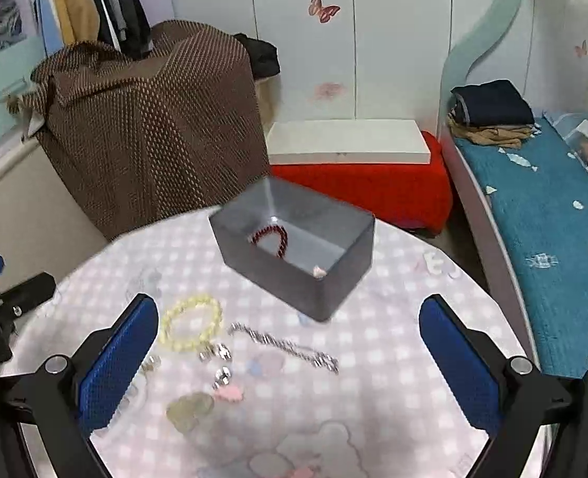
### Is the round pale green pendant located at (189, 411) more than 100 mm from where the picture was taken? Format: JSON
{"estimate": true}

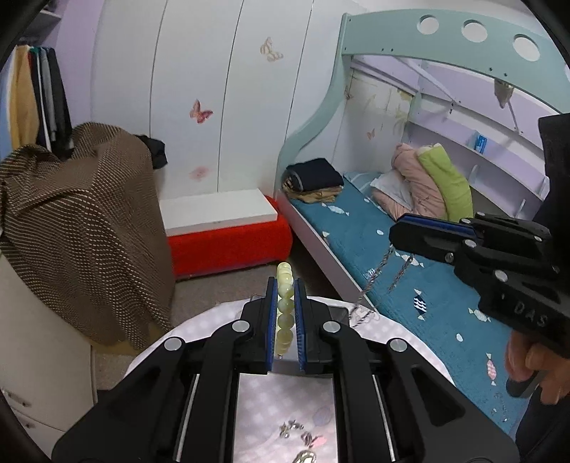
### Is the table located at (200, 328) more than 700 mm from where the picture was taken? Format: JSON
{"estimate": false}

